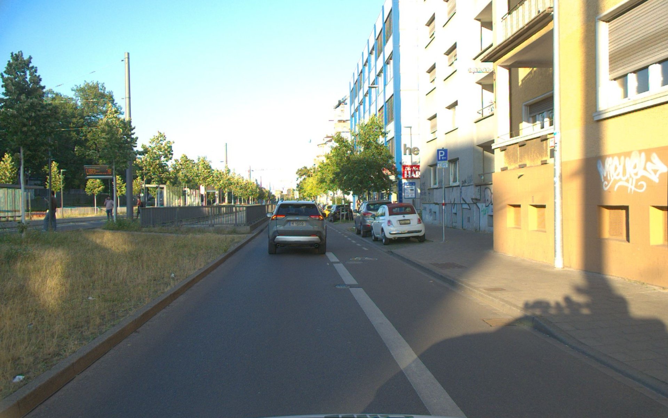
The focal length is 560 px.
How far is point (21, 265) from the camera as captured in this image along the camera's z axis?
12.7m

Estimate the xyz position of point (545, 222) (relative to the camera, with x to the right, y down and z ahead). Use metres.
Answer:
(4.93, 0.37, 13.44)

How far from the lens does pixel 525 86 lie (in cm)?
2017

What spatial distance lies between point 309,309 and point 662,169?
19.4 ft

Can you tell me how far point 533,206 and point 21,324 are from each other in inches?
443

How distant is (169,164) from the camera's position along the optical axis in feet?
129

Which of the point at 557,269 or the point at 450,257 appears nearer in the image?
the point at 557,269

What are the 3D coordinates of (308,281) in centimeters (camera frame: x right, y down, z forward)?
(-62, 146, 1130)

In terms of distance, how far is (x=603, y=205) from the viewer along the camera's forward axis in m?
10.7

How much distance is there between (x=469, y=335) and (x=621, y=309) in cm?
229

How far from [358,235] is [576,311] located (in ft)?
67.3

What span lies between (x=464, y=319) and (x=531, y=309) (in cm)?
95

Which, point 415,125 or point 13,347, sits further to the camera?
point 415,125

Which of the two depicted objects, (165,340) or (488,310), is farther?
(488,310)

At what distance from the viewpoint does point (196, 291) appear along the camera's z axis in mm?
10117

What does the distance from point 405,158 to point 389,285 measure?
112 feet

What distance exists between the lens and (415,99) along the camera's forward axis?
145 ft

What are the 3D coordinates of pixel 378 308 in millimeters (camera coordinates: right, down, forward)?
(575, 1453, 8343)

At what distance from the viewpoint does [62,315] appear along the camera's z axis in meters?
7.64

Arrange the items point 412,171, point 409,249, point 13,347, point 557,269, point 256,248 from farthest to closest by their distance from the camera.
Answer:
1. point 412,171
2. point 256,248
3. point 409,249
4. point 557,269
5. point 13,347

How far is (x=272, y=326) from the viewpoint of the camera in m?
7.22

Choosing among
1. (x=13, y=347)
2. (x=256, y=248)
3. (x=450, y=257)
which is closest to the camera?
(x=13, y=347)

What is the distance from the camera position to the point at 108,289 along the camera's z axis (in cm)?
999
